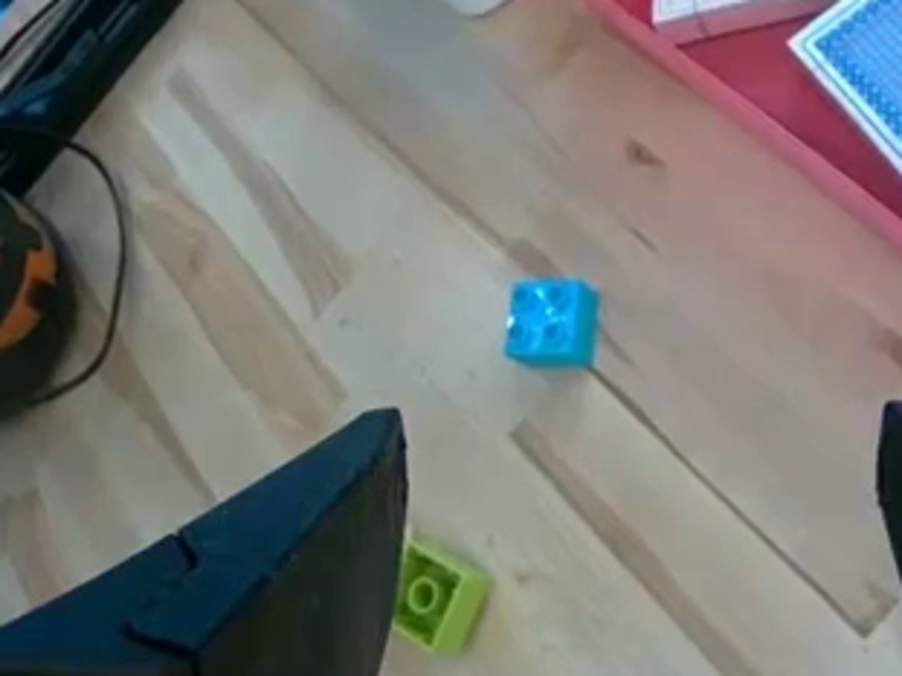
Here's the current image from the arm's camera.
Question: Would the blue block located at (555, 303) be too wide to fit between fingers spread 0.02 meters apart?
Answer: yes

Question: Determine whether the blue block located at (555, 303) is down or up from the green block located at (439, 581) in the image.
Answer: up

